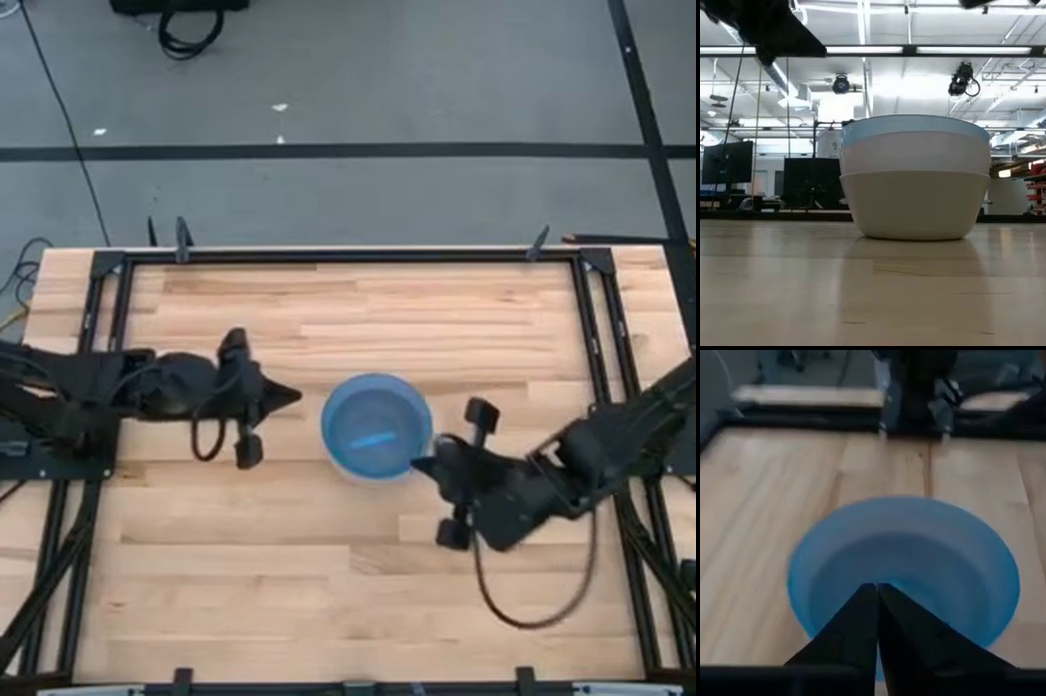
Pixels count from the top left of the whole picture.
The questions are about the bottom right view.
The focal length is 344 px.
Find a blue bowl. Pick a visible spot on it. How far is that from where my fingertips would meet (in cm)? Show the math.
Where the fingertips would meet: pixel (882, 603), depth ≈ 11.0 cm
Blue bowl: pixel (903, 572), depth ≈ 33.4 cm
Ahead = object depth - fingertip depth = 33.4 - 11.0 = 22.4 cm
Right of the fingertips ≈ 4.1 cm
Down from the fingertips ≈ 0.9 cm
Distance = √(ahead² + right² + down²) = √(22.4² + 4.1² + 0.9²) = 22.8 cm
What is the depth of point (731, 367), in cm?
302.7
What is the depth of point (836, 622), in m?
0.078
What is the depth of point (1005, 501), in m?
0.472
